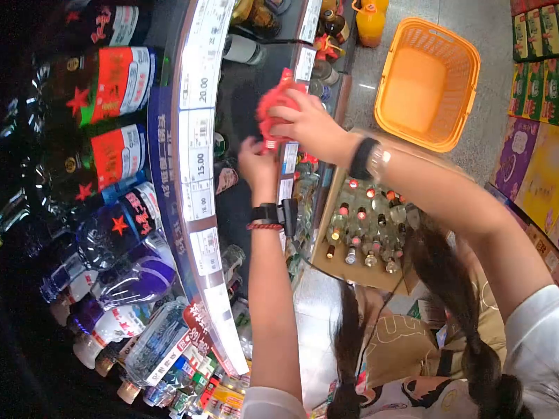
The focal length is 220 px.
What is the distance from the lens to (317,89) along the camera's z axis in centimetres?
54.9

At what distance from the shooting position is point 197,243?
0.266m

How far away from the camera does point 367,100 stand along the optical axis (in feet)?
2.539

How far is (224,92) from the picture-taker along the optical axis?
47.6cm

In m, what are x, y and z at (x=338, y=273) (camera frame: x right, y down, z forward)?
(0.234, 0.260, 0.824)

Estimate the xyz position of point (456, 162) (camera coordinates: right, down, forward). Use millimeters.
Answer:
(785, -226, 707)

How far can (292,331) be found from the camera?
1.004 feet

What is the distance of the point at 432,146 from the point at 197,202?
2.201ft

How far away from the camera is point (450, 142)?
0.504 m

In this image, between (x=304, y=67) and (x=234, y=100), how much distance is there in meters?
0.186

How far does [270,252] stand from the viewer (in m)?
0.342

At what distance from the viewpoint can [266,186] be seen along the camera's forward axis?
1.210ft

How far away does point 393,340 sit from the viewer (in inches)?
19.48

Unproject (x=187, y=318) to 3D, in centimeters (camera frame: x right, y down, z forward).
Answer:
(-16.0, 17.5, 29.8)
